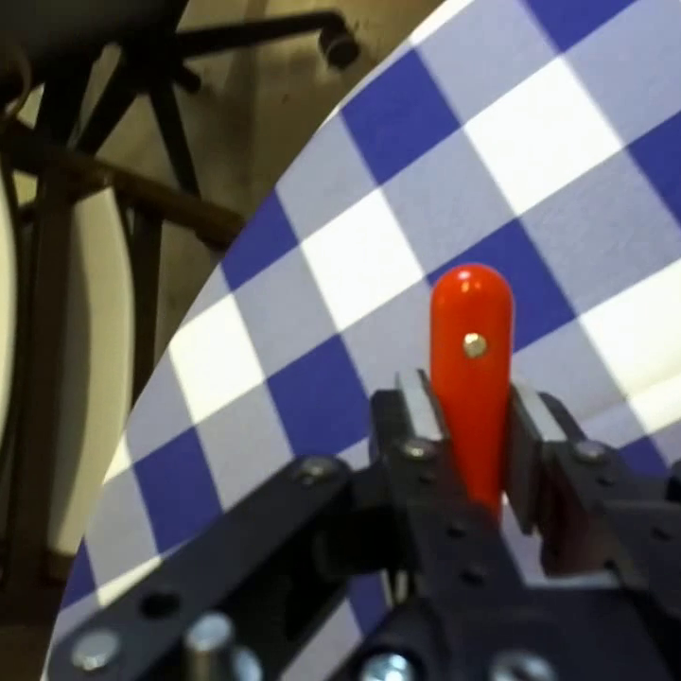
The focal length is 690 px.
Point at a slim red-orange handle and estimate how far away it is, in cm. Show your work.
Location: (471, 294)
Endpoints: (432, 390), (508, 392)
Span in the image = √((508 - 432)² + (392 - 390)²) = 76 px
True span ≈ 1.6 cm
Depth = focal length · true span / span in the image = 690 · 1.6 / 76 = 14.5 cm
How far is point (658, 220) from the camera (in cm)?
22.9
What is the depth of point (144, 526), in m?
0.322
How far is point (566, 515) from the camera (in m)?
0.119
